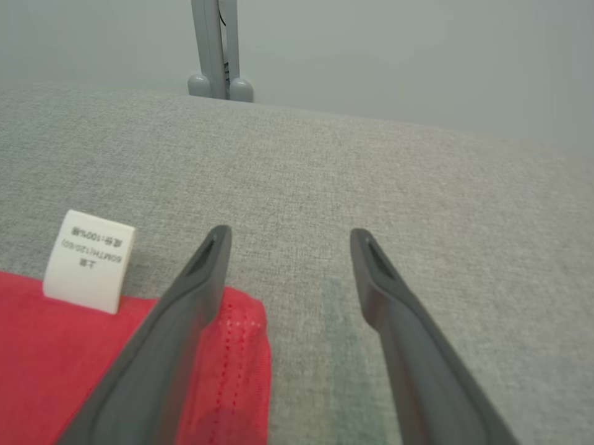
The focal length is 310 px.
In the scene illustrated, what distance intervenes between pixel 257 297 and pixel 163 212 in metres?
0.063

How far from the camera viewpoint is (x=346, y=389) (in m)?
0.102

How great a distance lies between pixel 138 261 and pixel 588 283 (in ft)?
0.684

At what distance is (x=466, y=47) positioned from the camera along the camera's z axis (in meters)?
0.413

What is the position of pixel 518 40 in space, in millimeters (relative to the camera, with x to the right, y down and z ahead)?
(300, -247, 397)

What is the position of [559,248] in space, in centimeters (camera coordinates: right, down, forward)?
(13.8, 1.4, 15.7)

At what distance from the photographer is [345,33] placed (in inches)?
16.55

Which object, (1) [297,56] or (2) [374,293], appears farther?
(1) [297,56]

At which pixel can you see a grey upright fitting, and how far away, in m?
(215, 49), 0.460 m

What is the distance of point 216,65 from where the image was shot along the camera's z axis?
0.479 meters

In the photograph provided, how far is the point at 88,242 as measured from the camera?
97 mm

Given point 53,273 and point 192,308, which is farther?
point 53,273

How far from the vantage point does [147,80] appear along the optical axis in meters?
0.501

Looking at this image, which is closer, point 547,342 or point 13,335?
point 13,335

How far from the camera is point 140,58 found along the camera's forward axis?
1.553ft

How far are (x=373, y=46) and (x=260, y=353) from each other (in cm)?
45.9

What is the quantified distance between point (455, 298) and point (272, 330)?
7.9 cm

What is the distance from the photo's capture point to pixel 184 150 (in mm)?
179
